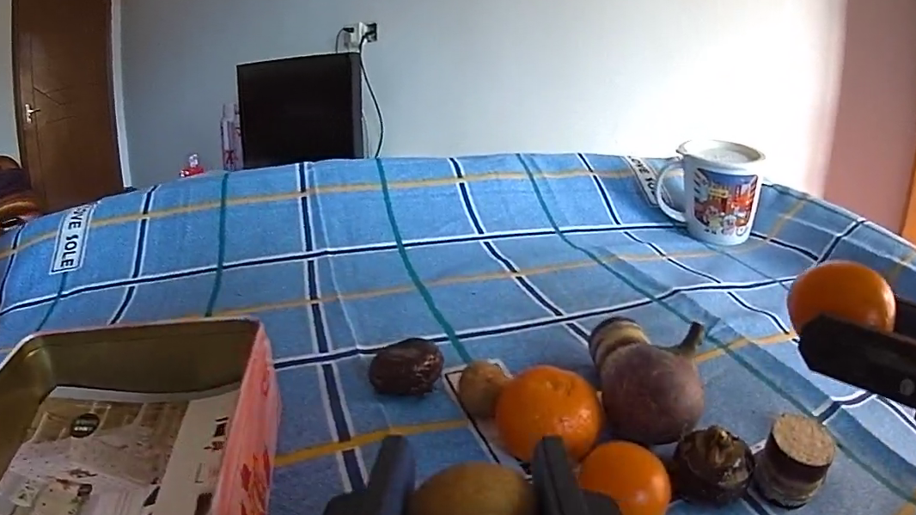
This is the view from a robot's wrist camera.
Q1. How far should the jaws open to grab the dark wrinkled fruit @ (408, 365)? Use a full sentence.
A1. The dark wrinkled fruit @ (408, 365) is approximately 36 mm in width.

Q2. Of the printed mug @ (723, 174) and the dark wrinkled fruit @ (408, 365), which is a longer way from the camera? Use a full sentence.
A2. As for the printed mug @ (723, 174) and the dark wrinkled fruit @ (408, 365), the farther away is the printed mug.

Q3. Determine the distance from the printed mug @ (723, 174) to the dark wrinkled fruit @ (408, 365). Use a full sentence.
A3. Measured point to point, the printed mug @ (723, 174) and the dark wrinkled fruit @ (408, 365) are 391 mm apart.

